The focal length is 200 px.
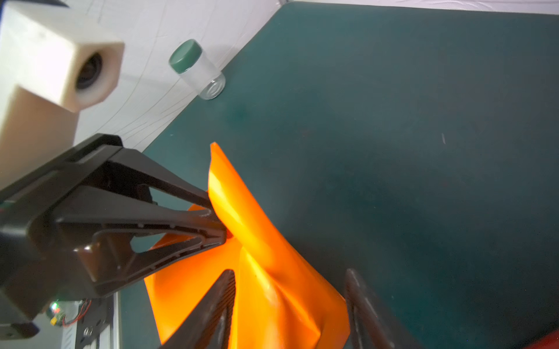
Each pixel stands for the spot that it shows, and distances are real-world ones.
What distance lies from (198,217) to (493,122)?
31.4cm

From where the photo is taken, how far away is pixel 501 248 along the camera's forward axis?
0.567 feet

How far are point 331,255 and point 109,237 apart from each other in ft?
0.66

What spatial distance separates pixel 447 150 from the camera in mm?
227

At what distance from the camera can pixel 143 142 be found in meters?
0.60

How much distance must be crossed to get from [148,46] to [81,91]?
557mm

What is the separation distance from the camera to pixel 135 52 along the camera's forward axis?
48.8 cm

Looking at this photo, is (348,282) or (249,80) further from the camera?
(249,80)

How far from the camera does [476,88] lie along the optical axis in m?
0.25

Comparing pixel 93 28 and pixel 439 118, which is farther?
pixel 439 118

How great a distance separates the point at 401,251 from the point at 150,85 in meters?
0.67

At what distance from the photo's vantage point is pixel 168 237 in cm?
13.1

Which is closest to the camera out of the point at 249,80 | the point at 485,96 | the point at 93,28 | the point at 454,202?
the point at 93,28

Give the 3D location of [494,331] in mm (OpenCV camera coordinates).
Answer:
(163, 121, 154)

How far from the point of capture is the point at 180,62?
438mm

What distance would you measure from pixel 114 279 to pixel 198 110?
499 mm

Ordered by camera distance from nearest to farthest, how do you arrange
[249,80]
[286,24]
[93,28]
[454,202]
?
1. [93,28]
2. [454,202]
3. [249,80]
4. [286,24]

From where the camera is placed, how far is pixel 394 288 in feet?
0.63

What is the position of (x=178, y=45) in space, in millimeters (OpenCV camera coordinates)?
(-298, -313, 529)

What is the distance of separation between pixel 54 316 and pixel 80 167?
0.50m

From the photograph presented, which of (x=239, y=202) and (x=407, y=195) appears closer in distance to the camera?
(x=239, y=202)

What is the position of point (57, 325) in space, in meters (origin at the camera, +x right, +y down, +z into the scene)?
(-0.423, 0.270, 0.359)

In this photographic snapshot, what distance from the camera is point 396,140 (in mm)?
259
